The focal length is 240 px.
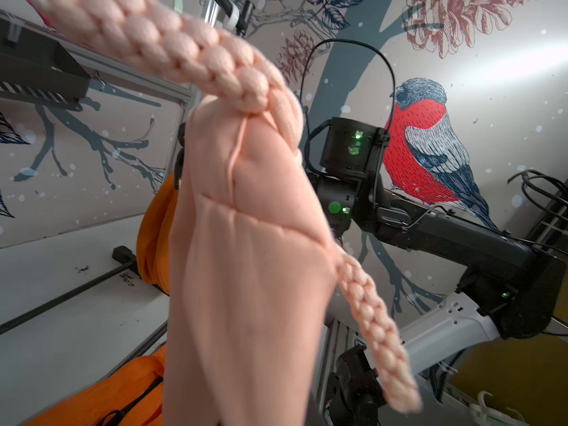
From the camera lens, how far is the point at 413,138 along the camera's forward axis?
60.7 centimetres

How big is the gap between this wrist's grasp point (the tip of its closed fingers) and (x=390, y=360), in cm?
4.4

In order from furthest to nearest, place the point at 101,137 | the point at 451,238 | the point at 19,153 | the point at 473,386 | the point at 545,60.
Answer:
the point at 473,386 → the point at 101,137 → the point at 545,60 → the point at 19,153 → the point at 451,238

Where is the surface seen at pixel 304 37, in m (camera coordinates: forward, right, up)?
(0.629, 0.050, 0.435)

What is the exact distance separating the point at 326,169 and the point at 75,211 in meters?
0.715

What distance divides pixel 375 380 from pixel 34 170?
29.40 inches

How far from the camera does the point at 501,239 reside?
0.337m

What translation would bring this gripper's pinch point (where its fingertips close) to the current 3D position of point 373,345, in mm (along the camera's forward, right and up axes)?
(-6, 39, 3)

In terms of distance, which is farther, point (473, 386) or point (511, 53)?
point (473, 386)

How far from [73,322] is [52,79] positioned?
39.0 centimetres

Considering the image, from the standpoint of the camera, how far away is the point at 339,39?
601mm

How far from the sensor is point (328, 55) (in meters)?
0.617

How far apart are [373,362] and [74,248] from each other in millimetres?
729

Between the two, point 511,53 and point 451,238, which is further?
point 511,53

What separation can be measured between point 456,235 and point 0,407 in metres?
0.628

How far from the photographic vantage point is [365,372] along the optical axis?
0.424m

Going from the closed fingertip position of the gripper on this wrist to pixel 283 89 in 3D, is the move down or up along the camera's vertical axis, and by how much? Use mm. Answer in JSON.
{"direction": "up", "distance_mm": 76}

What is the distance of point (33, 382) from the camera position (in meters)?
0.325

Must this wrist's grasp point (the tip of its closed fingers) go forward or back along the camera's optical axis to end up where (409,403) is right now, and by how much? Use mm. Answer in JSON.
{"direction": "back", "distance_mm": 26}

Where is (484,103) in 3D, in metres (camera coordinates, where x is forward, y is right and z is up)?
(0.562, 0.444, 0.230)

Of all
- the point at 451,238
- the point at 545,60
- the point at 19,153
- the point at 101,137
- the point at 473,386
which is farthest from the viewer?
the point at 473,386

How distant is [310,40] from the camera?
2.050 feet

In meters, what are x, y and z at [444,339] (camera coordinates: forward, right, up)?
(0.385, 0.242, -0.179)

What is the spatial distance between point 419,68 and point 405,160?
0.649 ft

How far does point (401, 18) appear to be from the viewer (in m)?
0.557

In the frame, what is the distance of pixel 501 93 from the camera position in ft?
1.809
